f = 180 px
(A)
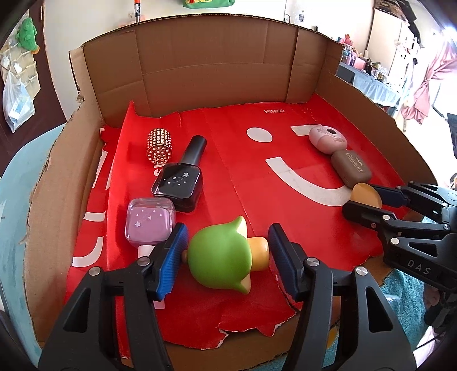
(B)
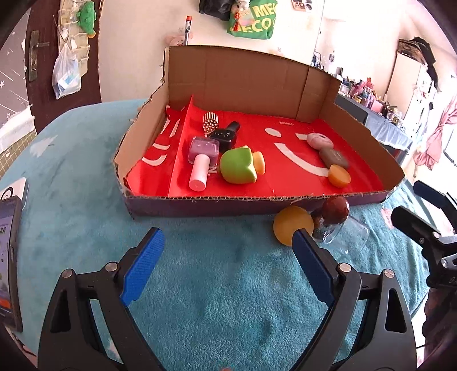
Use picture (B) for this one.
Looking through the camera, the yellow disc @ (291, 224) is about 14 centimeters away.
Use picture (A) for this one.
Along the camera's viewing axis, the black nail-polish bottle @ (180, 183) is 13 centimeters out.
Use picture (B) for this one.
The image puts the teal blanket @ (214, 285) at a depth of 11 centimeters.
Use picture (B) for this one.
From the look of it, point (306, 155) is 26 centimeters from the camera.
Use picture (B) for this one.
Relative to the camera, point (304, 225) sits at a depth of 14 centimeters.
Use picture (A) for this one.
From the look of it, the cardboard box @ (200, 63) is 18 centimeters from the camera.
